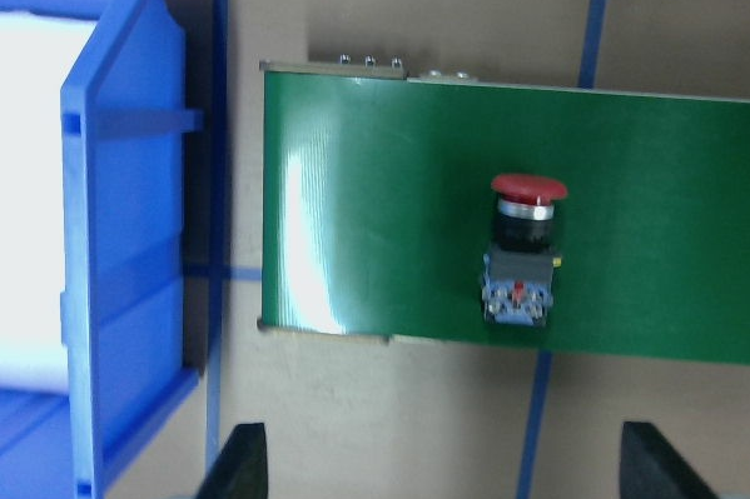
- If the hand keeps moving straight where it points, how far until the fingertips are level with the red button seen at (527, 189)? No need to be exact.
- approx. 0.15 m
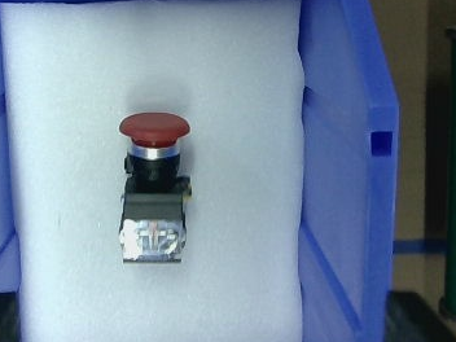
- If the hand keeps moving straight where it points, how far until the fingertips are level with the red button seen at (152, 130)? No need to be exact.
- approx. 0.16 m
